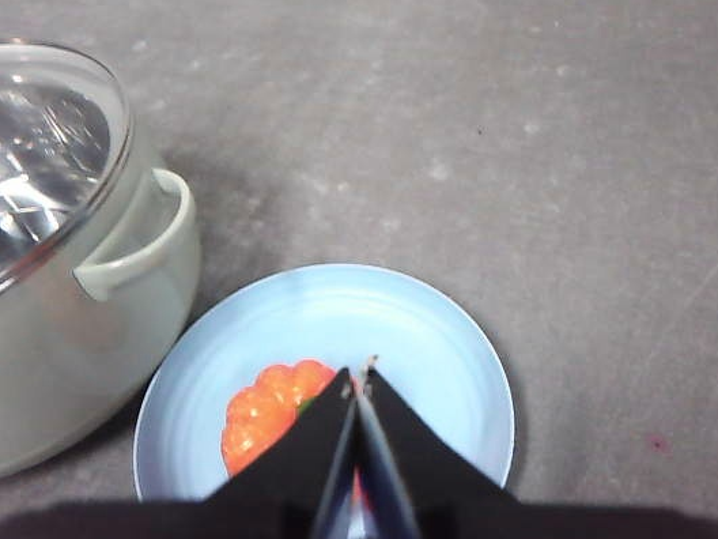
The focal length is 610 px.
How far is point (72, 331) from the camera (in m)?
0.293
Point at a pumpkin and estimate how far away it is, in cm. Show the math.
Location: (268, 418)
Edge pixels: (221, 451), (313, 360)
Size in pixels = sqrt((313 - 221)^2 + (451 - 360)^2) = 129 px
True size: about 6.2 cm
Depth = focal length * true size / size in pixels = 610 * 6.2 / 129 = 29.3 cm
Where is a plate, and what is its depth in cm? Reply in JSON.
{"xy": [442, 364], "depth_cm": 36.2}
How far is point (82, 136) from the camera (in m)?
0.390
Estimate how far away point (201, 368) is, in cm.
37.0
